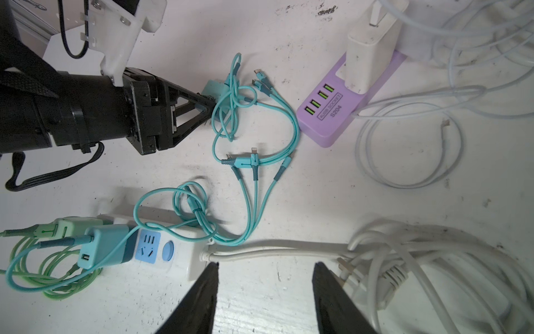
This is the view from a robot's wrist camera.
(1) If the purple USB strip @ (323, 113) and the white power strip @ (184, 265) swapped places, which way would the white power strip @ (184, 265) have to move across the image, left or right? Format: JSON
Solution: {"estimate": "right"}
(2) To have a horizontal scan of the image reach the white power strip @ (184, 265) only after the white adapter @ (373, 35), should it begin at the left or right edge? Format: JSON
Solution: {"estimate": "right"}
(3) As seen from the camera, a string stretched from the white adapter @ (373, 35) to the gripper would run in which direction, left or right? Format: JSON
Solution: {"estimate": "left"}
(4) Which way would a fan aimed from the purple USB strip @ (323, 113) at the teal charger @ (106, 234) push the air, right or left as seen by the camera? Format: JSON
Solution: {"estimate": "left"}
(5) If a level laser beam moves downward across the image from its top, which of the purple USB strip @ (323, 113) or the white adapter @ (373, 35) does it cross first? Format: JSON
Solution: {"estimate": "the white adapter"}
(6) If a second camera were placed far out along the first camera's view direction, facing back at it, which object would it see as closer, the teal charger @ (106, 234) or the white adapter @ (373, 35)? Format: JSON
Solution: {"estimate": "the teal charger"}
